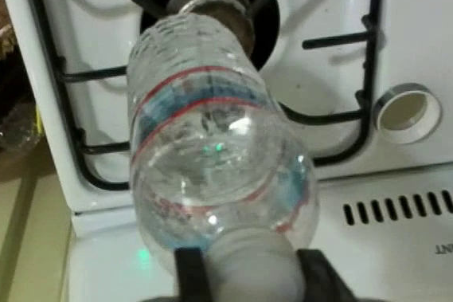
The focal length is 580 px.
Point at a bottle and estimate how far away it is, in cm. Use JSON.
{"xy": [222, 178], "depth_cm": 18.5}
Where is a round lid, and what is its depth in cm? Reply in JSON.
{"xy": [258, 286], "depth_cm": 15.4}
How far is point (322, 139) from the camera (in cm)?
46.6
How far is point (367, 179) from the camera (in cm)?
47.8
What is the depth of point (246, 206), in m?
0.179
